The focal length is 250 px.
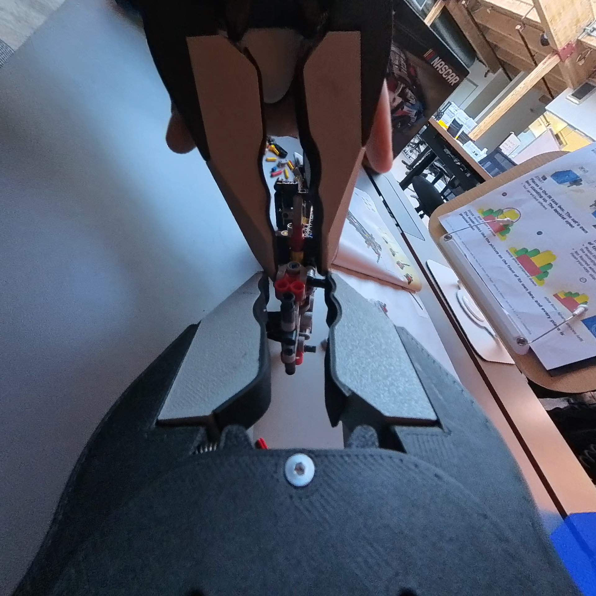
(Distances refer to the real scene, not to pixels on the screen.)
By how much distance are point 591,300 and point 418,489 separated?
470mm

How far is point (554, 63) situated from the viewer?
4687mm

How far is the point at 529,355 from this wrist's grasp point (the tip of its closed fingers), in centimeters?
38.5

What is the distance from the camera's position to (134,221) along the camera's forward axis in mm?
205

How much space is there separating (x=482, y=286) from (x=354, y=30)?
0.391 meters

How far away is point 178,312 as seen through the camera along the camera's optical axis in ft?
0.604

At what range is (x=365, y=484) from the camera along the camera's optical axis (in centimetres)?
4.8

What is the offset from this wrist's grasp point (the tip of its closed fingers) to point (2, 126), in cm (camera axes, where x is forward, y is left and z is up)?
(3.5, 22.2, 11.5)

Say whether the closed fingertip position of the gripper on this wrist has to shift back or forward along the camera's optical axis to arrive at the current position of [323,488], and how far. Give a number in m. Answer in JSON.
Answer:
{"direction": "back", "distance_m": 0.105}

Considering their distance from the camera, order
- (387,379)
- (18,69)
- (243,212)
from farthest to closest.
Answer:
1. (18,69)
2. (243,212)
3. (387,379)

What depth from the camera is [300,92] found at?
0.339 ft

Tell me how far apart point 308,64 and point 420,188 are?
261.2 centimetres

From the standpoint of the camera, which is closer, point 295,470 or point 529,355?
point 295,470

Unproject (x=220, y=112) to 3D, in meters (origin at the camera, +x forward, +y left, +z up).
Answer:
(0.101, 0.031, 0.075)

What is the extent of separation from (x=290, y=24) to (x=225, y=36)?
0.091 feet

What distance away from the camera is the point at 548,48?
15.924 feet

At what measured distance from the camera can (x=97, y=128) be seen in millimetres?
237

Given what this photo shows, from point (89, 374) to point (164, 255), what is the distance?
0.331ft

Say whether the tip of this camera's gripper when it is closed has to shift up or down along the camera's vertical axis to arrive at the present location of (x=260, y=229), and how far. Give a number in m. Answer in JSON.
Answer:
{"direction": "up", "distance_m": 0.018}

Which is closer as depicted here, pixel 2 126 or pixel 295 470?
pixel 295 470

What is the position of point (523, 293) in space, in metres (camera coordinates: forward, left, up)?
(0.366, -0.330, 0.006)

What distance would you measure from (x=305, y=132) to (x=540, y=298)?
0.428 metres

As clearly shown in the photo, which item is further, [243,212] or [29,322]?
[29,322]

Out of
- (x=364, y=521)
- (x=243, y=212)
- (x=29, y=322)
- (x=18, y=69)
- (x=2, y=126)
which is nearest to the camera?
(x=364, y=521)

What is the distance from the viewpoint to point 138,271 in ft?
0.605

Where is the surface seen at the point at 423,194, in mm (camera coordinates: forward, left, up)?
(2265, -1140, 941)

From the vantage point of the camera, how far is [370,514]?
1.73 inches
